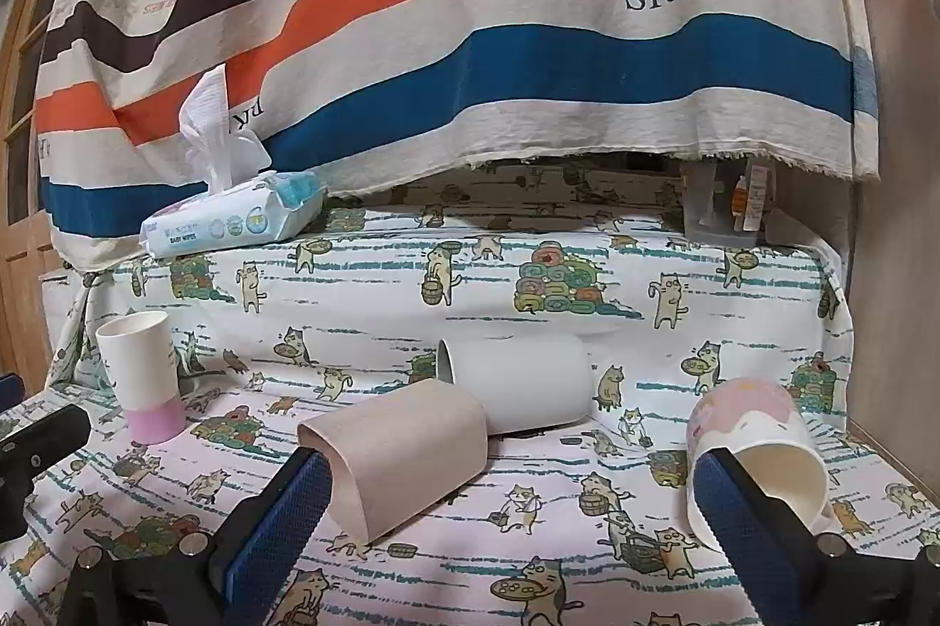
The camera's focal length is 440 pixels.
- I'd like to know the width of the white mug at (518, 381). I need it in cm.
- Best guess: 7.4 cm.
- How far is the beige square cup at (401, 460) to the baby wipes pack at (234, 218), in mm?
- Close to 306 mm.
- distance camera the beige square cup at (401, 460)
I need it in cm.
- Estimated at 22.4 cm.
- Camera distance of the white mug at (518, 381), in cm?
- 31.3 cm.
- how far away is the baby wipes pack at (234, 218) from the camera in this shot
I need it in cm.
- Roughly 35.6 cm.
